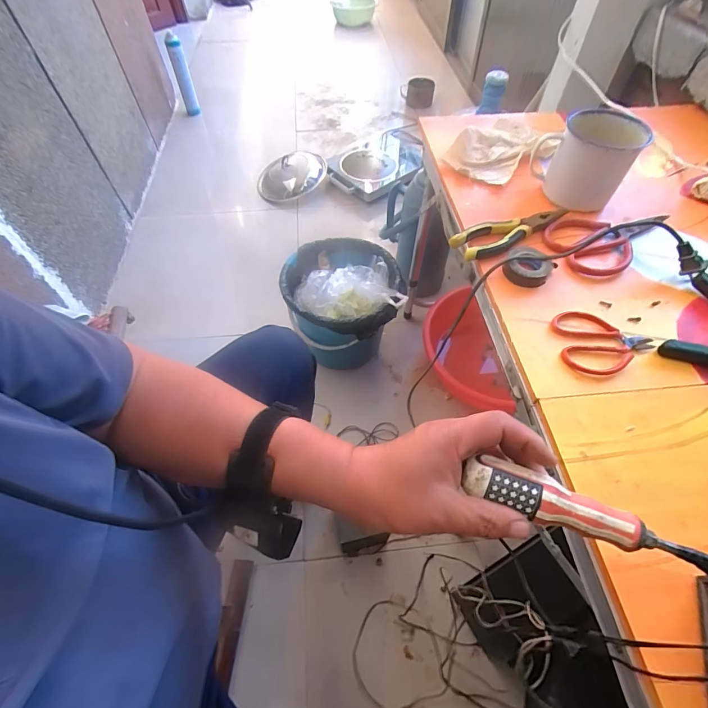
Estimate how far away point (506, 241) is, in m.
0.50
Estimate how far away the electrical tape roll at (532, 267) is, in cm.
46.8
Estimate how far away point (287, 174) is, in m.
1.50
